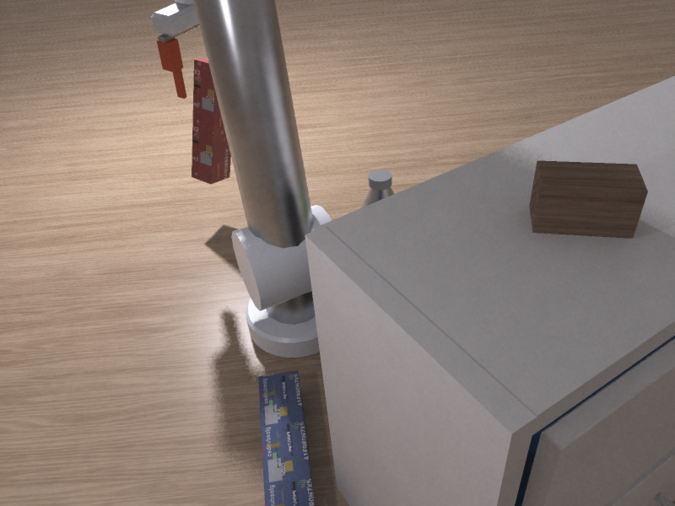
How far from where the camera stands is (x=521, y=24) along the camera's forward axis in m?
1.647

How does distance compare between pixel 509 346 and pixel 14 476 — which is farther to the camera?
pixel 14 476

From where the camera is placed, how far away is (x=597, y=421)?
0.916 feet

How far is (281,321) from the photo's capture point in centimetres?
72.1

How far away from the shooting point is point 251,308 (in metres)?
0.747

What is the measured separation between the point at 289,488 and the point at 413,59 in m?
1.214

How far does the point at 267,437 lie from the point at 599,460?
359 mm

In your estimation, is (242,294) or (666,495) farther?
(242,294)

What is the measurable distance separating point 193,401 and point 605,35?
1439 millimetres

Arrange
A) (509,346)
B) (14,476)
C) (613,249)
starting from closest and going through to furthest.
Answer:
(509,346)
(613,249)
(14,476)

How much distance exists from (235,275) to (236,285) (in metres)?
0.023

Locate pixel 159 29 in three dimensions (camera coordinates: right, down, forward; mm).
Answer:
(-226, -283, 729)

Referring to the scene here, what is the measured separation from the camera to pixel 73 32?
6.142 feet

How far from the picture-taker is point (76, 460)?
627 mm

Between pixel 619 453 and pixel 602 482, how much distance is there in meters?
0.026

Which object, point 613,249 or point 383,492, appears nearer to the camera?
point 613,249

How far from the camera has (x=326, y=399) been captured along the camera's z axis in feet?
1.607

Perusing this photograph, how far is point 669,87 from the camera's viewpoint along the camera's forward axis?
1.716 ft

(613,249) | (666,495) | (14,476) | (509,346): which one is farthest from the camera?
(14,476)

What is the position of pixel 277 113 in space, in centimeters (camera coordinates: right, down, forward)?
(-6.1, -14.1, 58.2)

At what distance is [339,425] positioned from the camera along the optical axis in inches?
19.20

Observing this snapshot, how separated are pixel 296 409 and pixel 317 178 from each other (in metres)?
0.537

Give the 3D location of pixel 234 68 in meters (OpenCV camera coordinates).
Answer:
(-0.099, -0.177, 0.552)
